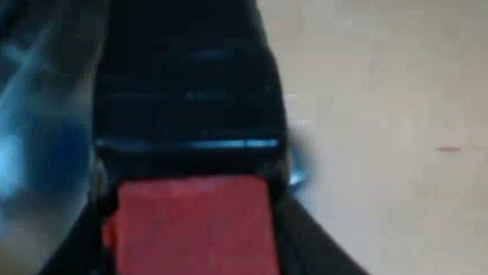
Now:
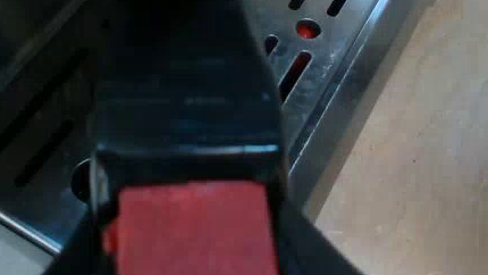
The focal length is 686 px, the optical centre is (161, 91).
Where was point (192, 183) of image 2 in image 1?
moved
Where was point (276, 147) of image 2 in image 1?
on the gripper
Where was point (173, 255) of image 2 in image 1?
moved
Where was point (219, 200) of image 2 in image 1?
moved
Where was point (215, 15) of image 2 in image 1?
moved
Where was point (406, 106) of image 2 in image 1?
out of view
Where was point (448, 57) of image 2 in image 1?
out of view
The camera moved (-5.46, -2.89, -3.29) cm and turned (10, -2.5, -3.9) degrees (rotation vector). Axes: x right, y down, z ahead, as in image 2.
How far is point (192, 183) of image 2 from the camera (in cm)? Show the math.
In image 1: it moved, so can't triangulate
Depth by eye ≈ 9.2 cm
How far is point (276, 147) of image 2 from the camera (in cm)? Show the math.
In image 1: it moves with the camera, so can't triangulate
Depth by eye ≈ 9.2 cm
